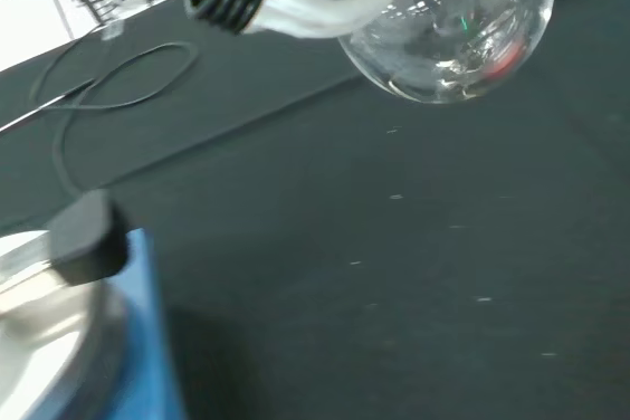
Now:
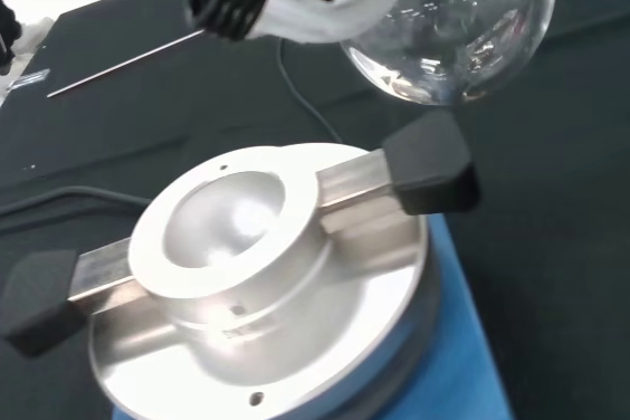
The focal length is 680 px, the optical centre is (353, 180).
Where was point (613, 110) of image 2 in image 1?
[329, 161]
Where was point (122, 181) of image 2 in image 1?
out of view
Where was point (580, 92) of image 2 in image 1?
[305, 149]
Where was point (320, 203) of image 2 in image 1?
out of view
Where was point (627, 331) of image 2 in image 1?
[317, 355]
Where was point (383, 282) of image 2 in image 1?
[46, 352]
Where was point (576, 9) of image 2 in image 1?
[311, 76]
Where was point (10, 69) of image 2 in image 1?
out of view
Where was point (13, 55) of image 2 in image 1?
out of view
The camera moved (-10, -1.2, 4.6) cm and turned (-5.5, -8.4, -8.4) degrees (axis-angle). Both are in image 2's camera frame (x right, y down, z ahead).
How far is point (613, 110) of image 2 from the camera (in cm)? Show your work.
Match in image 1: (329, 161)
Lens distortion: small
Corrected for the turn = (329, 161) rotated by (5.5, 8.4, 8.4) degrees = (437, 99)
Disparity in x = 437 − 613 = -176 px
Pixels from centre = 437 − 353 = 84 px
Depth = (focal length × move right − pixels from centre × move ahead) / disparity = (680 × (-10) − 84 × 4.6) / (-176) = (-6800 − 386.4) / (-176) = -7186.4 / (-176) = 40.8 cm
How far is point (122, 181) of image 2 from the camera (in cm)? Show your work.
Match in image 1: out of view, so can't triangulate
Estimated depth ≈ 52.8 cm
